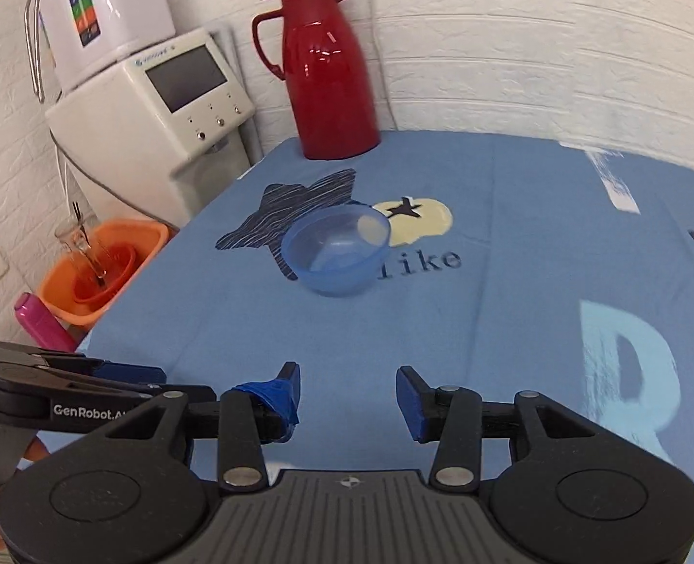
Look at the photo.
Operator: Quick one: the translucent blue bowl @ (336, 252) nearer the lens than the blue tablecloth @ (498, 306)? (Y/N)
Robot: N
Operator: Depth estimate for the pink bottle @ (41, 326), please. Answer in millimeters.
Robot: 474 mm
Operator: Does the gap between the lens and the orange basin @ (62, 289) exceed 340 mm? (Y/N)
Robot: Y
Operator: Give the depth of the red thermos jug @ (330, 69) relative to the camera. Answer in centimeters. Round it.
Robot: 48 cm
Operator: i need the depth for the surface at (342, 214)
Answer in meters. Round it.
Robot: 0.37 m
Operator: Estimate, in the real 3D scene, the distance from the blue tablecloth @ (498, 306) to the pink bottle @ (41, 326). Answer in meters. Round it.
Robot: 0.70 m
